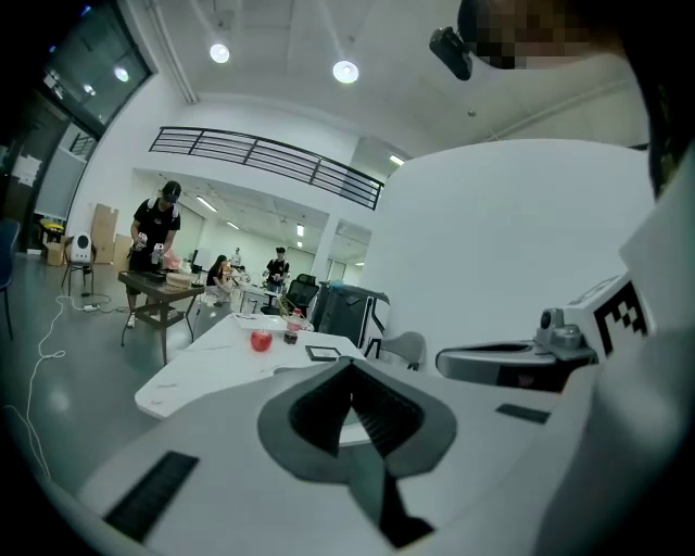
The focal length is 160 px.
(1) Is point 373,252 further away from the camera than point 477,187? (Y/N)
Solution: Y.
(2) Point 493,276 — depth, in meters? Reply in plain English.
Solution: Roughly 0.95 meters.
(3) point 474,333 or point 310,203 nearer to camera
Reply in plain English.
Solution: Point 474,333 is closest.
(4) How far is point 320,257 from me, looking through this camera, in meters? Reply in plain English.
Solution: It's roughly 3.11 meters from the lens.
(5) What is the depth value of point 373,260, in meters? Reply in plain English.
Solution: About 2.90 meters.
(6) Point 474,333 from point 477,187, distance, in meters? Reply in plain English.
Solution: That's roughly 1.31 meters.
